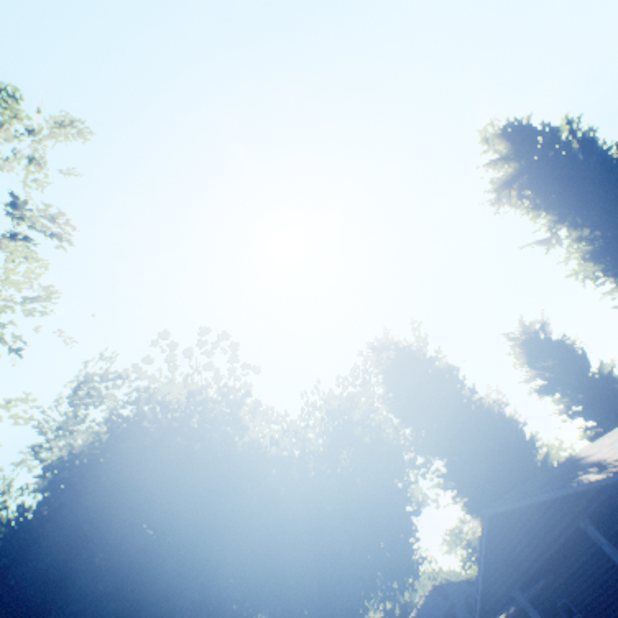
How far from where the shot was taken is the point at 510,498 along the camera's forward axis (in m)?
17.1

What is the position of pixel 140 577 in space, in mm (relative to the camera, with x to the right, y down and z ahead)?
(-8277, 13250, 25731)

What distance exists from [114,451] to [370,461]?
43.8 ft

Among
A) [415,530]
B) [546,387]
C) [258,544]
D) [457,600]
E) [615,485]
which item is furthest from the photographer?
[457,600]

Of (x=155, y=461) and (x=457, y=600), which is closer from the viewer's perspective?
(x=155, y=461)

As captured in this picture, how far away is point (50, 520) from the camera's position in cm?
3200

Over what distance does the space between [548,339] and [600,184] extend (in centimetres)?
1155

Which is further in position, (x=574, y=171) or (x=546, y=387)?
(x=546, y=387)

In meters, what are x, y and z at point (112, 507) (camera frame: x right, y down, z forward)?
(-10.79, 10.93, 28.87)

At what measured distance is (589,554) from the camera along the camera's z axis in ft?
69.5

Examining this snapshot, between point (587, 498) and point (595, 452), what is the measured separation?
3652mm

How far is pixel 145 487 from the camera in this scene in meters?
25.7

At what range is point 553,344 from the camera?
35169 millimetres

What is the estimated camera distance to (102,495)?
29.0 meters

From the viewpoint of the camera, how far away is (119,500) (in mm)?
30412

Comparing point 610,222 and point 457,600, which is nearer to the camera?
point 610,222

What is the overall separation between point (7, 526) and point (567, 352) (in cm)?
3396

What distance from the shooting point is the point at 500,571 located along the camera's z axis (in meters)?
18.6

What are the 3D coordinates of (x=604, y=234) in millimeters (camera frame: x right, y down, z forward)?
(15949, -4000, 28259)

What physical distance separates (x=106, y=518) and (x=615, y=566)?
24.3 meters

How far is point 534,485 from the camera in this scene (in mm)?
17282

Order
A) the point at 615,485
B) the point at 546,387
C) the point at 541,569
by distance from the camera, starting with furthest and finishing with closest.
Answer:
the point at 546,387
the point at 541,569
the point at 615,485

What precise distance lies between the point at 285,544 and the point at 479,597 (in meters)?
14.6
